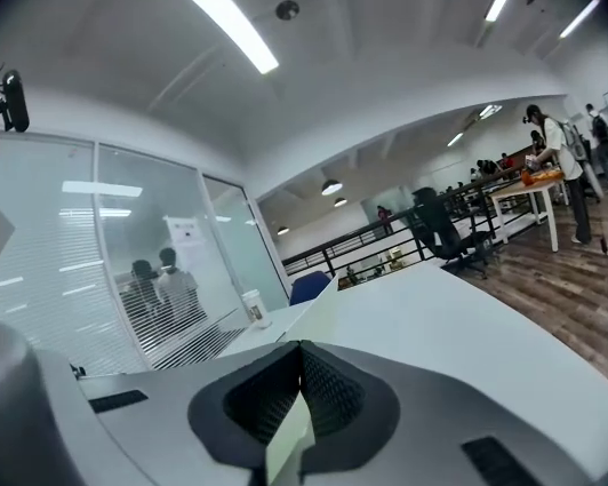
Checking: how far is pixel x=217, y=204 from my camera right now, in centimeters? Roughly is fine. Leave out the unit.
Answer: 183
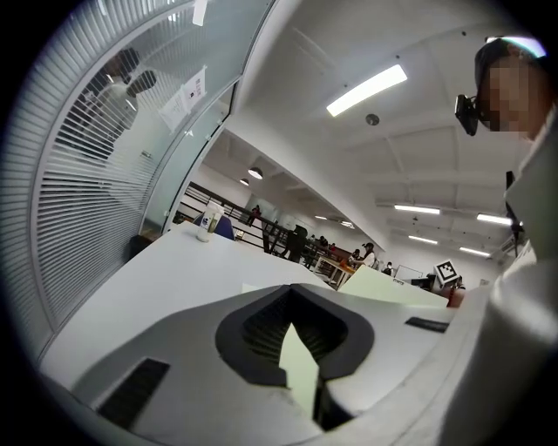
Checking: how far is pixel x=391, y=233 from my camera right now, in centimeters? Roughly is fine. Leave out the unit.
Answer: 517
